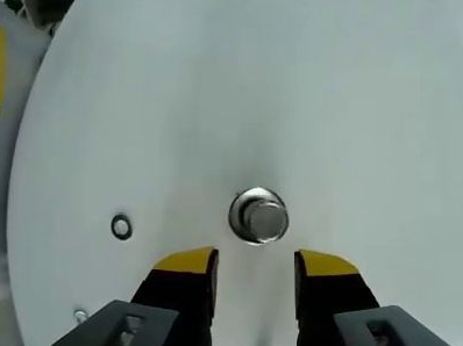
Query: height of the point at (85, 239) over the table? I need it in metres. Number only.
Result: 0.00
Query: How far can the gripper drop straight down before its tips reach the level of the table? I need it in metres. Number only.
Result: 0.03
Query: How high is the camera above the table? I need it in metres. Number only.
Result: 0.17
